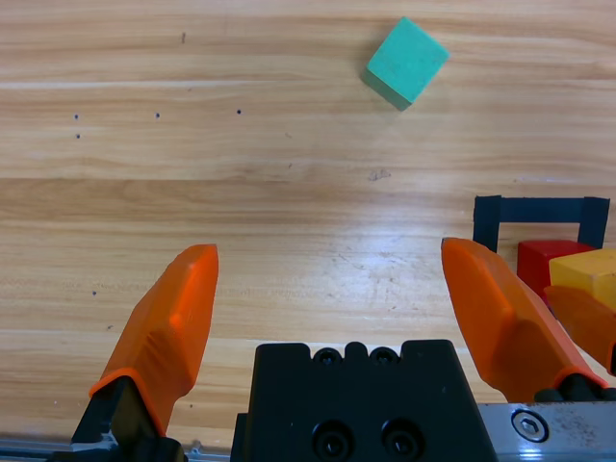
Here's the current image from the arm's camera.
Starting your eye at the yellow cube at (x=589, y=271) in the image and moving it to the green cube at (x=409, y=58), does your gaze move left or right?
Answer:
left
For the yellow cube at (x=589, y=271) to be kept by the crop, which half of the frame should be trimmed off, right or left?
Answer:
left
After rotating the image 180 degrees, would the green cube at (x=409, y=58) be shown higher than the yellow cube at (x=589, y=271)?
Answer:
no
